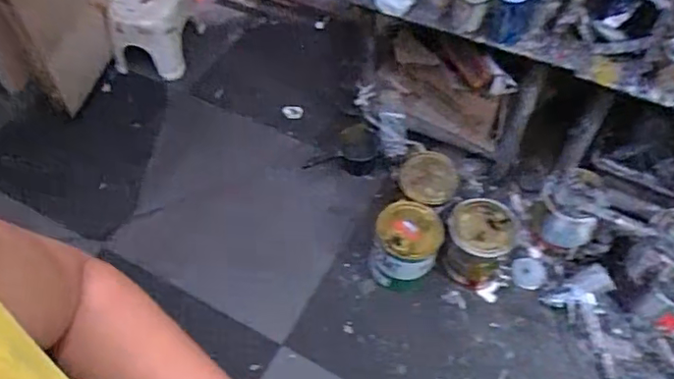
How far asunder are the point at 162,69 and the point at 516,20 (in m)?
1.256

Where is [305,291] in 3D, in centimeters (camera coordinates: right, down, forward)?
(-9.1, 29.0, 164.3)

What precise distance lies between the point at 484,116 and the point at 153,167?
114.5 cm

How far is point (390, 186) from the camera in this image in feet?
5.644

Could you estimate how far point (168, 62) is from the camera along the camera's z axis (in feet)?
6.536

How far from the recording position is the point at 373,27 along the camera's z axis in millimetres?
1926

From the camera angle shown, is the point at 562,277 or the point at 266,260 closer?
the point at 562,277

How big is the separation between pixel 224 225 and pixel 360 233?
0.492 meters

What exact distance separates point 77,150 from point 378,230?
1204mm

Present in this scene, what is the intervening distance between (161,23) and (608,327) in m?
1.653

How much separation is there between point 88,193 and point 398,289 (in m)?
1.179

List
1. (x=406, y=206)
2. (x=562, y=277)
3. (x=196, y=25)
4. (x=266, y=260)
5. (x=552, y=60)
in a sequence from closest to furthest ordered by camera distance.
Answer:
(x=552, y=60)
(x=406, y=206)
(x=562, y=277)
(x=266, y=260)
(x=196, y=25)

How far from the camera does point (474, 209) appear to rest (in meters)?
1.476

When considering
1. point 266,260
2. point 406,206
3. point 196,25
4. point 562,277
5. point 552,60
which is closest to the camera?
point 552,60

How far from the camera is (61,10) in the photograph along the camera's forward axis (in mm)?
1607

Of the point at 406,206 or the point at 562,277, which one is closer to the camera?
the point at 406,206

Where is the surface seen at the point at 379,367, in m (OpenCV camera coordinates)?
(0.108, 0.452, 1.462)

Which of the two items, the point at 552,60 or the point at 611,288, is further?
the point at 611,288

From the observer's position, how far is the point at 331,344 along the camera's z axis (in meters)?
1.510

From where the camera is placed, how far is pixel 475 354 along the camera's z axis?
1.455m

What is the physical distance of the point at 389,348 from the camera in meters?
1.486

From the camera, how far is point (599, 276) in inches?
59.89

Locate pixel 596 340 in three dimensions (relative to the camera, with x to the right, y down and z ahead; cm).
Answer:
(64.5, 37.5, 143.3)
